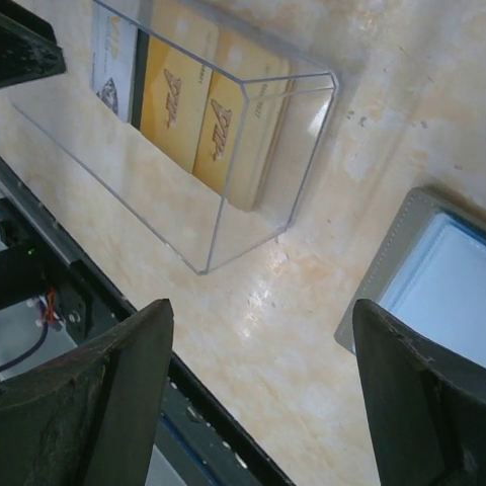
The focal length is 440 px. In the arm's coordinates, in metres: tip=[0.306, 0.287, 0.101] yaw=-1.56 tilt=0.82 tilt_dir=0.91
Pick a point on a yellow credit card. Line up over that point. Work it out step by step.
Yellow credit card: pixel (248, 61)
Spot straight below the gripper: (380, 236)
Gap right in the image ≈ -0.076 m
Gap up in the image ≈ 0.077 m
Image right, in the arm's axes = (cos(yaw), sin(yaw)) = (cos(-1.56), sin(-1.56)) = (0.011, -1.000)
Image up, in the arm's axes = (-sin(yaw), cos(yaw)) = (1.000, 0.011)
Move = gap right × image right + gap up × image up = -0.076 × (0.011, -1.000) + 0.077 × (1.000, 0.011) = (0.076, 0.077) m
Target = tip + move = (0.306, 0.287) + (0.076, 0.077) = (0.382, 0.364) m
Distance to move = √(0.076² + 0.077²) = 0.108 m
Already lined up (within 0.02 m)? 0.108 ≥ 0.02, so no
